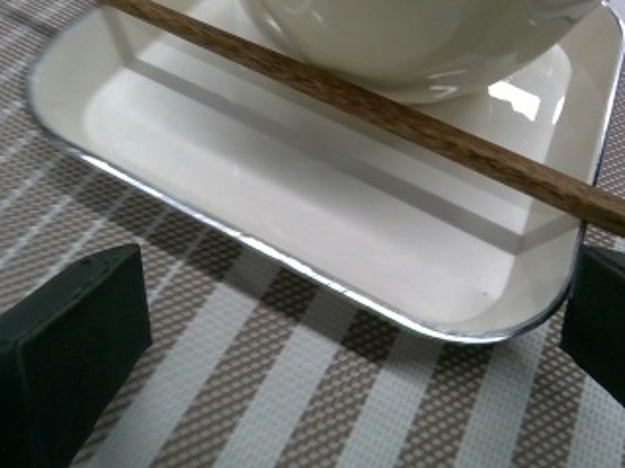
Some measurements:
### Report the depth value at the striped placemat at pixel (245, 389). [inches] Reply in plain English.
From the viewpoint of this photo, the striped placemat at pixel (245, 389) is 3.8 in away.

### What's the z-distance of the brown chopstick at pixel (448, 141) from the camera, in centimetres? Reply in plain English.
The estimated depth of the brown chopstick at pixel (448, 141) from the camera is 10.4 cm.

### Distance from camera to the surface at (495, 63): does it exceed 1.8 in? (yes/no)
yes

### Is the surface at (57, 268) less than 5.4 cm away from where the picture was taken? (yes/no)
no

